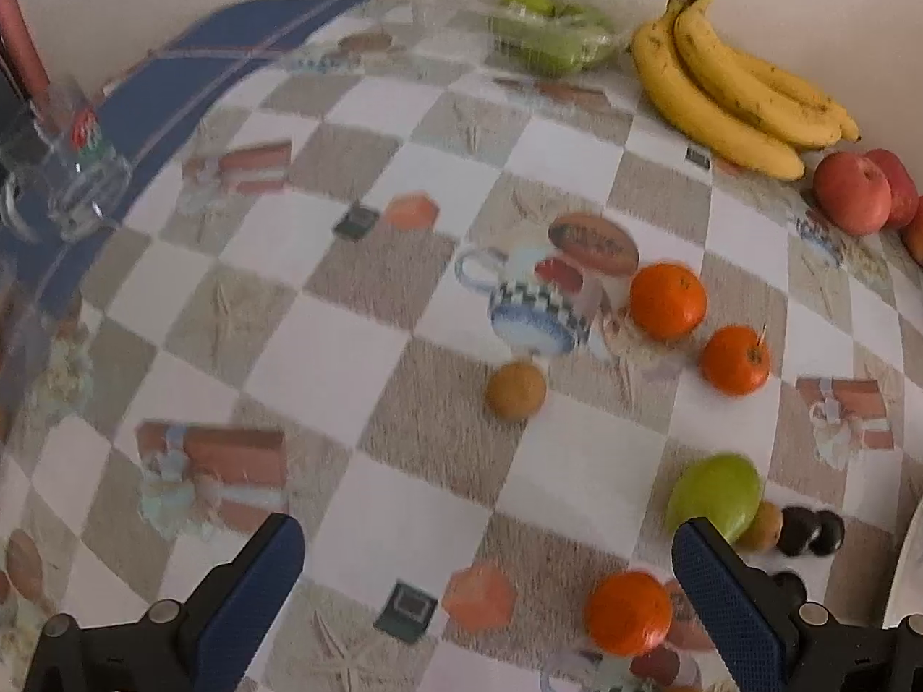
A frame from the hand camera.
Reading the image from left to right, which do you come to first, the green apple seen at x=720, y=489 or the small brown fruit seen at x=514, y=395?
the small brown fruit
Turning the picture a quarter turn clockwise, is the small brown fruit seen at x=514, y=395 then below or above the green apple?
above
